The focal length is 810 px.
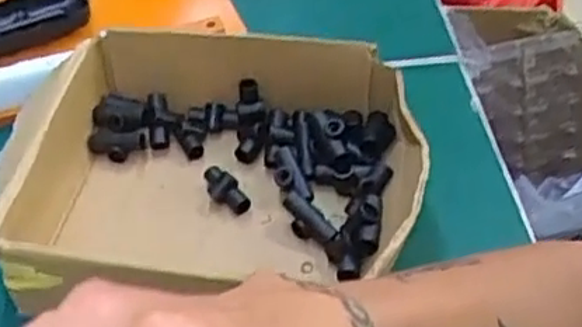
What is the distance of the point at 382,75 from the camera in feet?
1.85

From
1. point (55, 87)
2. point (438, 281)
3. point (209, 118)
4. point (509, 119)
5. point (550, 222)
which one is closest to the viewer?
point (438, 281)

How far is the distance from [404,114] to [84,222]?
0.22m

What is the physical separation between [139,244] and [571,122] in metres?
0.56

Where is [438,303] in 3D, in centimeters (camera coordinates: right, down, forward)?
(5.4, 5.2, 30.6)

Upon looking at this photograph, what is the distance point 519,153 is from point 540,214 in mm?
115

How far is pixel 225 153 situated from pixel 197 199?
39mm

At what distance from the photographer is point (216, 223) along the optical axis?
0.53 m

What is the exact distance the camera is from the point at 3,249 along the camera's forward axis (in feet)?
1.42

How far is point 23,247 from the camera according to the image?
16.96 inches

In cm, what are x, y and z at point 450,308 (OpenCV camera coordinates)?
(6.0, 5.5, 31.2)

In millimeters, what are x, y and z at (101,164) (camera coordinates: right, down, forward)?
(-135, 1, 568)

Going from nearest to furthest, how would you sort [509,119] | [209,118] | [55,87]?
[55,87] < [209,118] < [509,119]

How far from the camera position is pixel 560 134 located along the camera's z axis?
911 millimetres

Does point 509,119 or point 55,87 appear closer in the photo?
point 55,87

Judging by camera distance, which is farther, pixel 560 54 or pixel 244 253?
pixel 560 54

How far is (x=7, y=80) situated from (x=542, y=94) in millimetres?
551

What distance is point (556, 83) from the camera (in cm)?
87.0

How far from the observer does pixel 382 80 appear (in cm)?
56.1

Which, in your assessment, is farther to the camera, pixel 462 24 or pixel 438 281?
pixel 462 24

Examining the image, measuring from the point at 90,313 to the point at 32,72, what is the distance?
43.7 centimetres

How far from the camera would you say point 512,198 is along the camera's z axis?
0.55m

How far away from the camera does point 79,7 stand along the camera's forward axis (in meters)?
0.67
